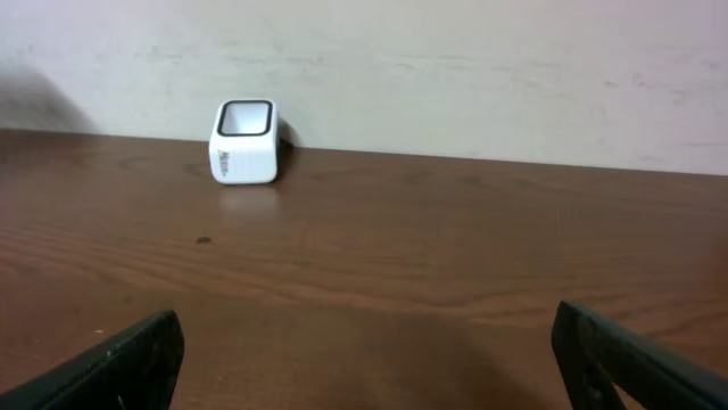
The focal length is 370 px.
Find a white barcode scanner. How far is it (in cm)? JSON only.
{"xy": [243, 140], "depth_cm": 47.8}
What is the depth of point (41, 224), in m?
0.416
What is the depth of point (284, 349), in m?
0.282
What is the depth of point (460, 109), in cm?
56.0
